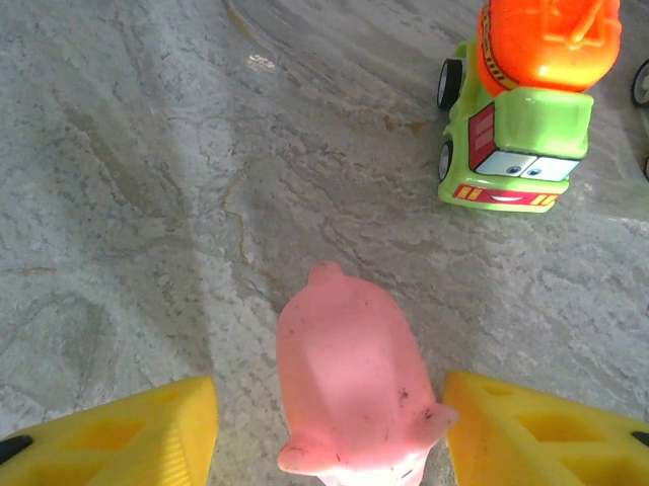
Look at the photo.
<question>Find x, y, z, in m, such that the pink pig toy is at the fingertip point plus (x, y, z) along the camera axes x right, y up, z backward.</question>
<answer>(0.006, 0.003, 0.021)</answer>
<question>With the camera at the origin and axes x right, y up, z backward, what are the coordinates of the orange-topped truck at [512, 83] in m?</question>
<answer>(0.039, 0.034, -0.082)</answer>
